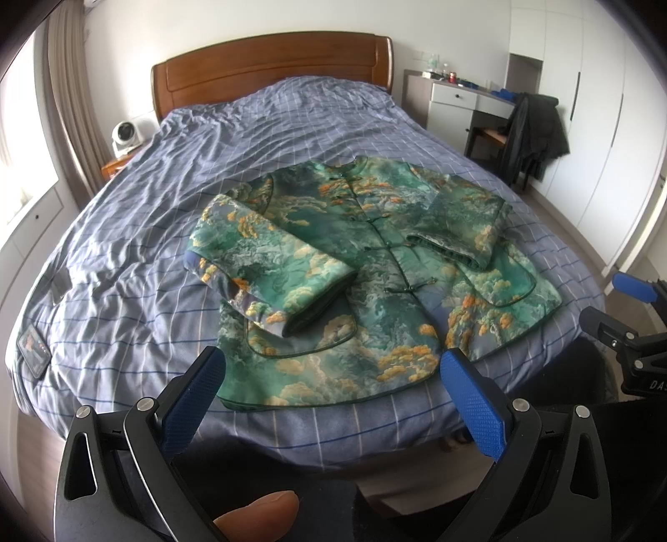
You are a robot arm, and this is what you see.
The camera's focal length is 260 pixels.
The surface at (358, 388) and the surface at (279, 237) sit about 261 mm from each other.
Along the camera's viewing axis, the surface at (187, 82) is 1240 mm out.
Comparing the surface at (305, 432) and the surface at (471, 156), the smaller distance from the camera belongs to the surface at (305, 432).
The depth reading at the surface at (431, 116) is 1518 mm.
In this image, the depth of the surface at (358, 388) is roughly 272 mm.
